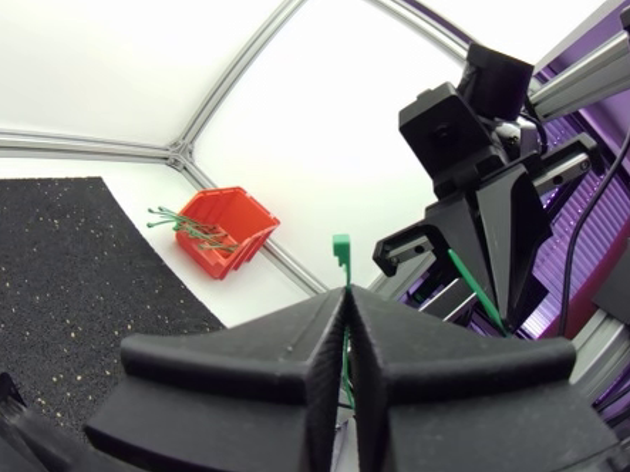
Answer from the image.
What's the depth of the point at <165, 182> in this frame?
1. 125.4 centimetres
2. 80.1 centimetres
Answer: 2.
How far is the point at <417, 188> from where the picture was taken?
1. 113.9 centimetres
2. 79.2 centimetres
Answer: 2.
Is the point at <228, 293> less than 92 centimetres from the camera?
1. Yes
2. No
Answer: 1.
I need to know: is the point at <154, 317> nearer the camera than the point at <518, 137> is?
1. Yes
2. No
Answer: 2.
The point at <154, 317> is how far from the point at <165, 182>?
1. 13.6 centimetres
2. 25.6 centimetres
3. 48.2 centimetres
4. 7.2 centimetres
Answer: 3.
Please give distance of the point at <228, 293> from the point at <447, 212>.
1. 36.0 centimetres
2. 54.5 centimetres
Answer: 2.
